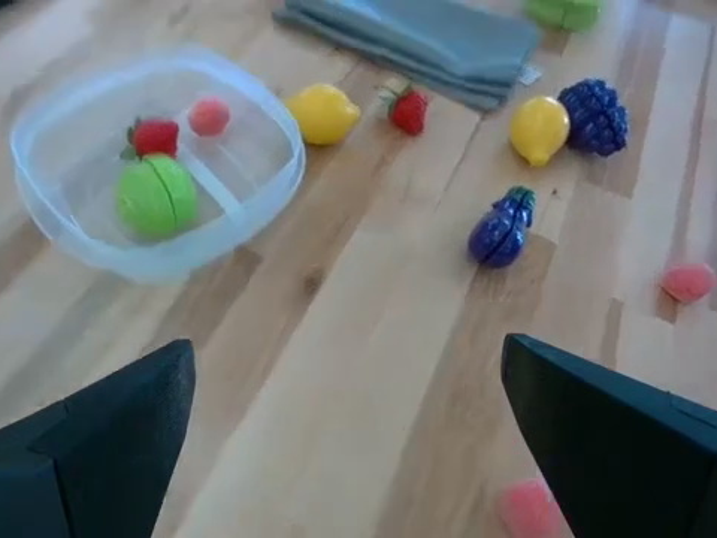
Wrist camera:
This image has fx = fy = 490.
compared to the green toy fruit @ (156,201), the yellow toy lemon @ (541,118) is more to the right in this shot.
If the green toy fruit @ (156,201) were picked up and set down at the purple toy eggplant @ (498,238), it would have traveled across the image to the right.
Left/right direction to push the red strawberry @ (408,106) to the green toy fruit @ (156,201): left.
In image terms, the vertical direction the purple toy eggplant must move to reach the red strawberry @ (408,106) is up.
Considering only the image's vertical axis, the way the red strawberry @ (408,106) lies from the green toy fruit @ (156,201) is up.
